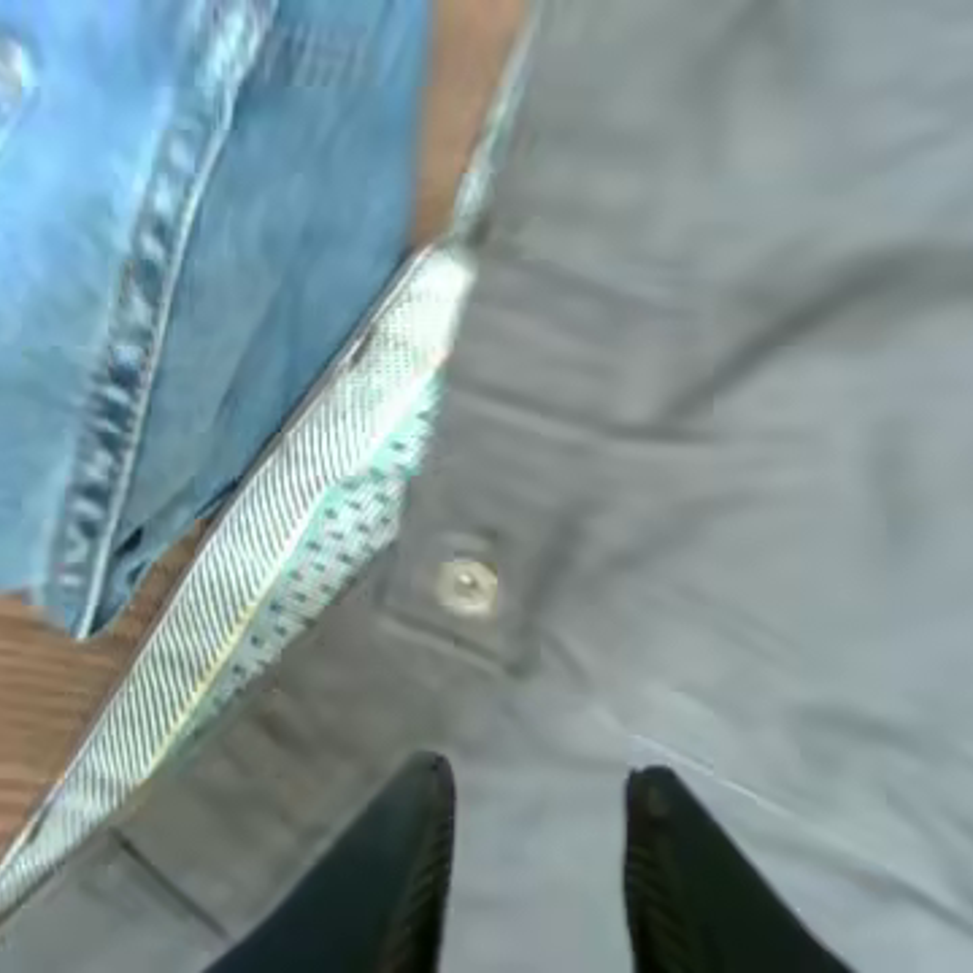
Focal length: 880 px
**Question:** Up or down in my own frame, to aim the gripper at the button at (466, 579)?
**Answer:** It's down in the gripper's frame.

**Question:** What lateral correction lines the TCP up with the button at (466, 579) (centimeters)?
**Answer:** Roughly 2.1 centimeters left for the button at (466, 579).

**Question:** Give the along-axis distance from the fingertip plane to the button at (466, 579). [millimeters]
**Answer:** 133 millimeters from the fingertips.

